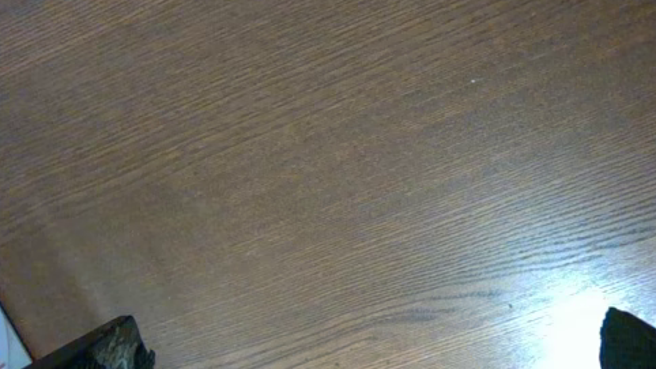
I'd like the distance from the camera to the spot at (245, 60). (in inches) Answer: about 11.8 inches
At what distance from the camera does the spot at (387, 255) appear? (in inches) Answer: about 12.3 inches
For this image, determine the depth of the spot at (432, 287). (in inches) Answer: about 12.4 inches
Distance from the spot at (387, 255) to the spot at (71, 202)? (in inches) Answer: about 9.1 inches
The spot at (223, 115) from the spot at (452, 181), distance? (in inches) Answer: about 6.4 inches
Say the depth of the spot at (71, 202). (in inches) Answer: about 12.9 inches
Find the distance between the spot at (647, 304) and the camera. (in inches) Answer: about 11.9 inches
